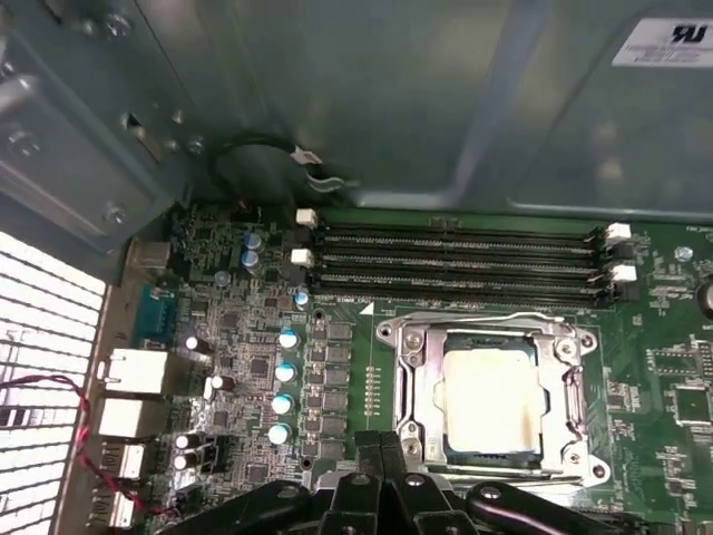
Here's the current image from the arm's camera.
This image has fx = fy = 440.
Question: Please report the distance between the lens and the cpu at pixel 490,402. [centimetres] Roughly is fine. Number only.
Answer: 19

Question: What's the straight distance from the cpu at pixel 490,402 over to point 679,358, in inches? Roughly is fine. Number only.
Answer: 4

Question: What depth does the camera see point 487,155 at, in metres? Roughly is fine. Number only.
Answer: 0.18

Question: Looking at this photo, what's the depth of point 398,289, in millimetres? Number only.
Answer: 214

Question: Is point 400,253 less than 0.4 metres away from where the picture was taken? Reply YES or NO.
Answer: YES

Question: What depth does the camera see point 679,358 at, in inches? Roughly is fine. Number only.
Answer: 8

